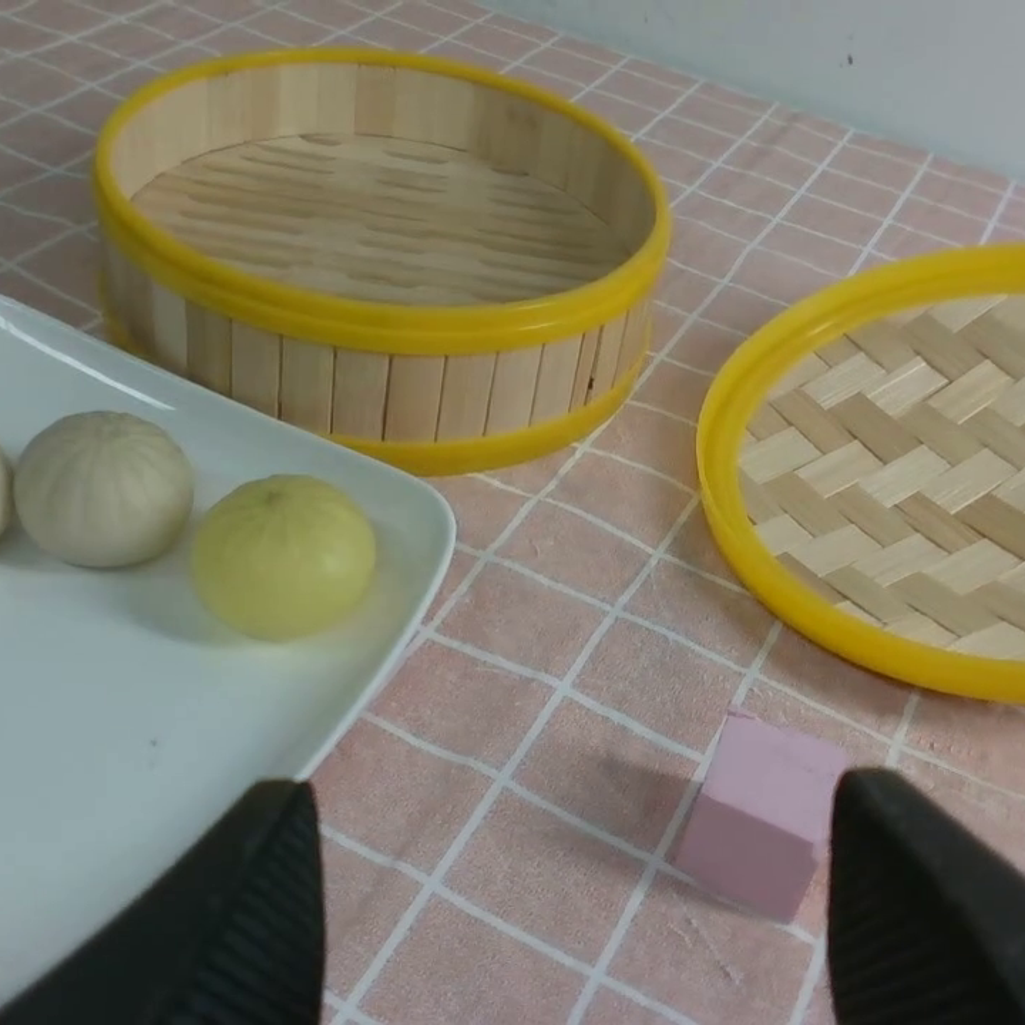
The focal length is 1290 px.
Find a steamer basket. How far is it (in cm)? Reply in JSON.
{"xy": [389, 222], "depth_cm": 55.8}
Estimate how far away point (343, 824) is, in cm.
34.9
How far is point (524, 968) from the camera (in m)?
0.323
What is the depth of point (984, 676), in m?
0.391
